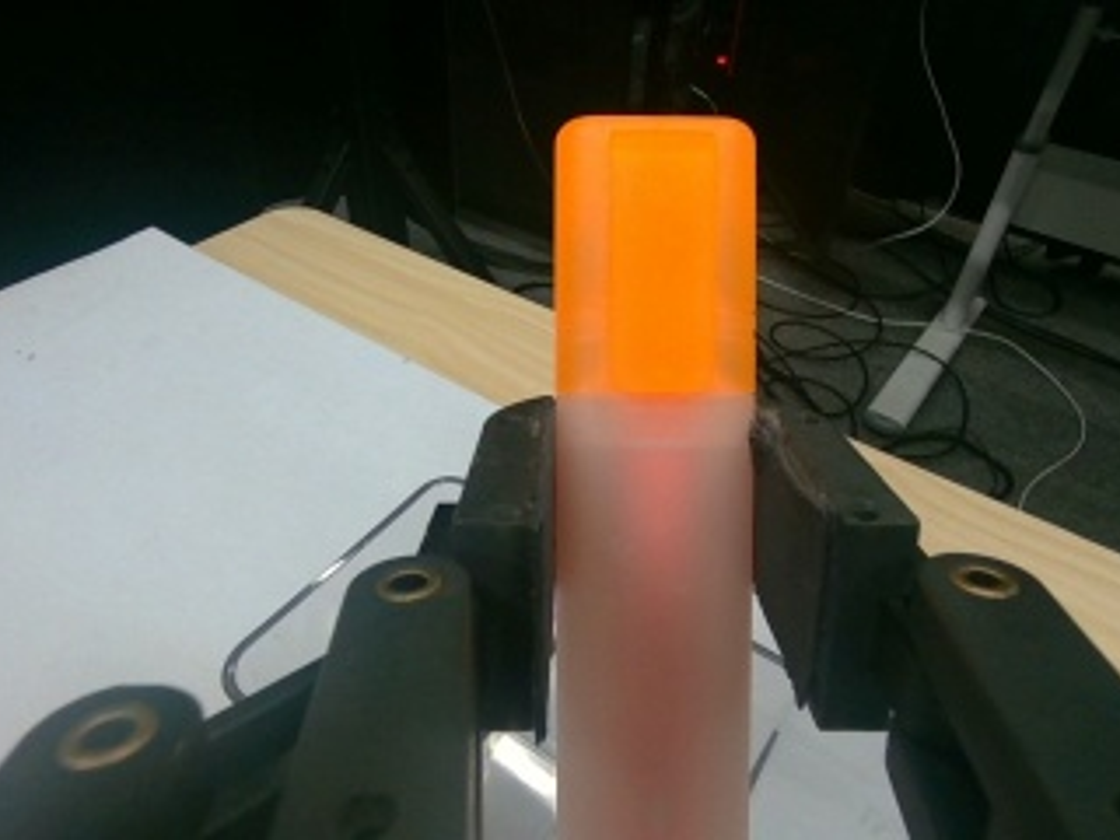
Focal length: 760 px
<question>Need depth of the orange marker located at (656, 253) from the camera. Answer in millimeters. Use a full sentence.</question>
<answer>Looking through the camera, the orange marker located at (656, 253) is about 83mm away.</answer>
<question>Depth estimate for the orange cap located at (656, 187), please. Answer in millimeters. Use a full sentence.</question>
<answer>The z-distance from the camera to the orange cap located at (656, 187) is 82mm.</answer>
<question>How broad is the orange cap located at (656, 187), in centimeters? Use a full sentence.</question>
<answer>The orange cap located at (656, 187) is approximately 2.2cm in width.</answer>
